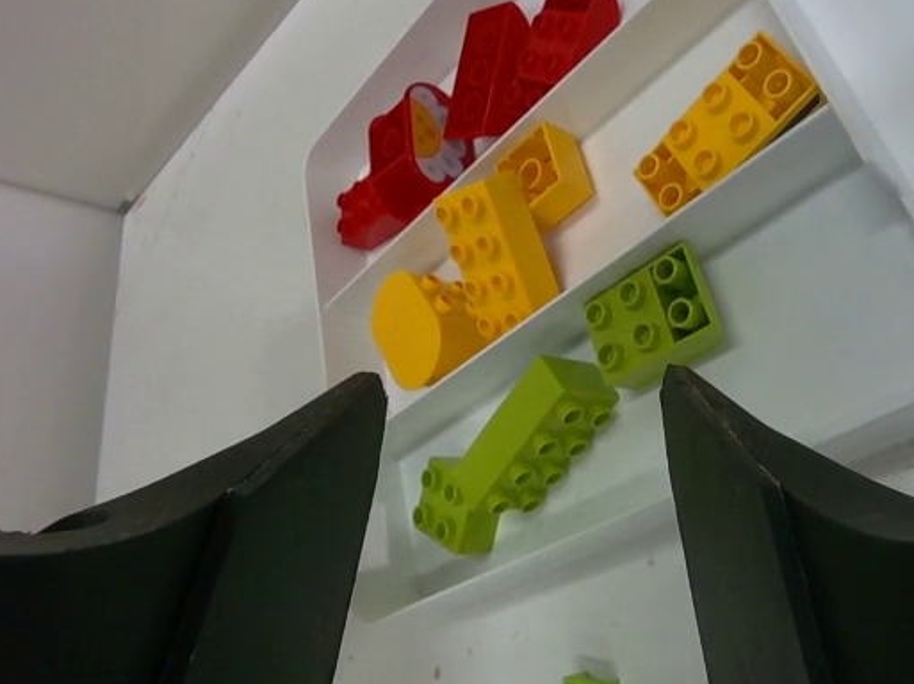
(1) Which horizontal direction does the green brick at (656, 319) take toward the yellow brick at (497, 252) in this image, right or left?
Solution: Left.
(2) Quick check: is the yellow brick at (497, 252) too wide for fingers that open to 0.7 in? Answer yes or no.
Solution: Yes.
